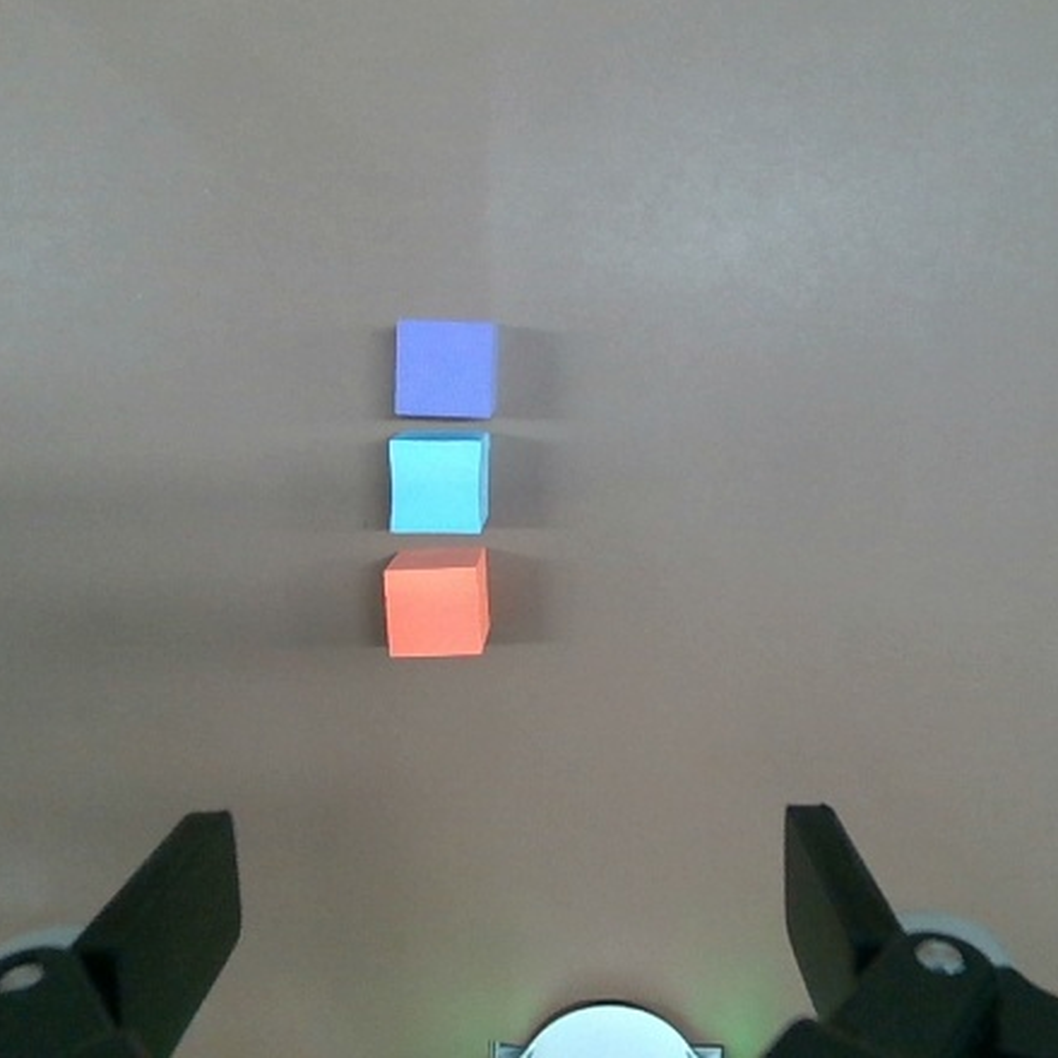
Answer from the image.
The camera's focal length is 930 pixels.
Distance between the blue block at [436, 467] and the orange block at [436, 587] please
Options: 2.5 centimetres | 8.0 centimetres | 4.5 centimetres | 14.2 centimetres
8.0 centimetres
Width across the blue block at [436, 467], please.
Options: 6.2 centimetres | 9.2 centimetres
6.2 centimetres
